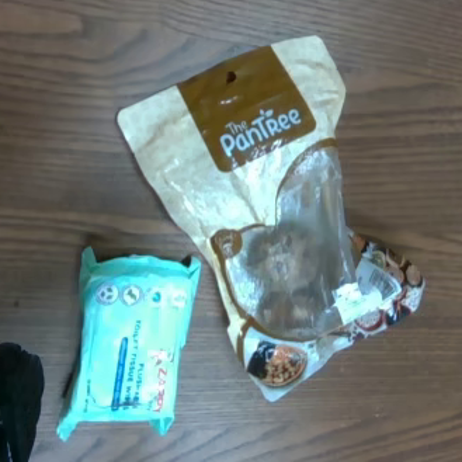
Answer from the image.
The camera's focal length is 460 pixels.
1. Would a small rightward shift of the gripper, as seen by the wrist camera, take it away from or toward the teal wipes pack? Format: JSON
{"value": "away from"}
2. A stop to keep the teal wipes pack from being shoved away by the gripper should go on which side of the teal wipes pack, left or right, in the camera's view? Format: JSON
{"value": "left"}
